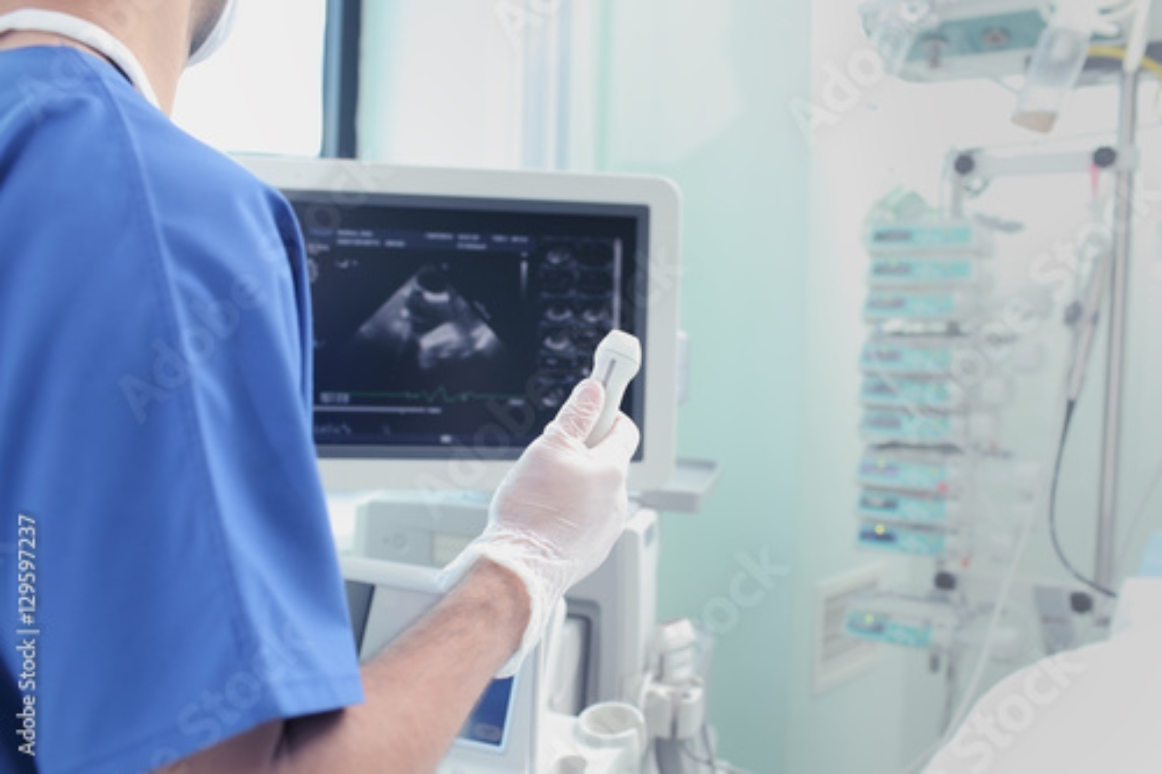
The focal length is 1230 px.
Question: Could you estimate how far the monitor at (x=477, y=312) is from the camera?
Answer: about 113.1cm

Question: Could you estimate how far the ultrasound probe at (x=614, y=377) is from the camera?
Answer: about 89.4cm

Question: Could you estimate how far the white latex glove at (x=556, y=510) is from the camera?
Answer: about 84.4cm

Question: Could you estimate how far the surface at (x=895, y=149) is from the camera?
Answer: about 156.5cm

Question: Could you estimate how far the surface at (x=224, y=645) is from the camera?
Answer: about 59.2cm

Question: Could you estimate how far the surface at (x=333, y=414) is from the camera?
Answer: about 112.1cm

